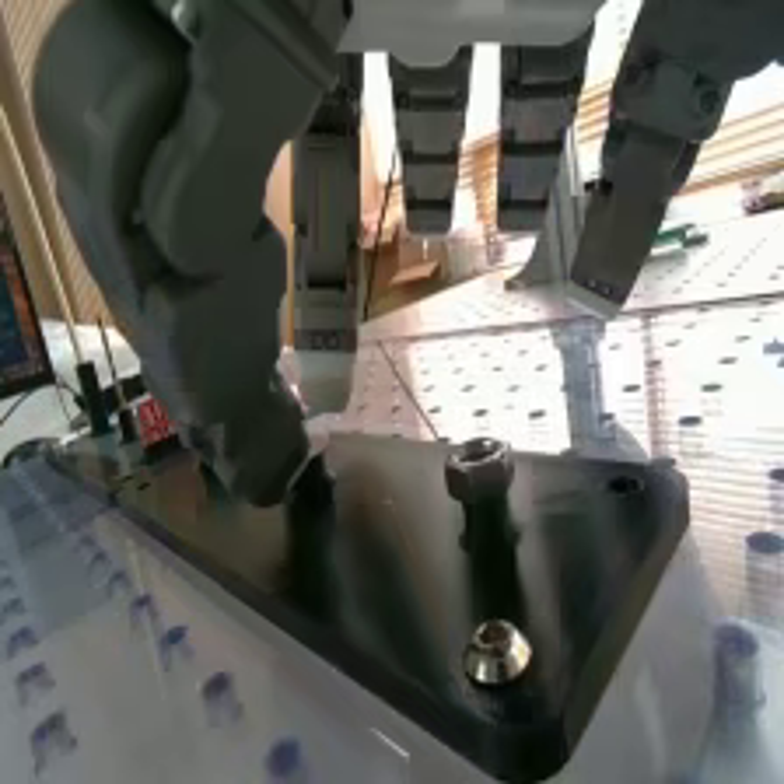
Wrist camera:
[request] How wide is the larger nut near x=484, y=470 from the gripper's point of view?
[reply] 1.3 cm
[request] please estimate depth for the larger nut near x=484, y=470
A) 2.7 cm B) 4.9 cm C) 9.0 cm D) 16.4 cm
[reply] C) 9.0 cm
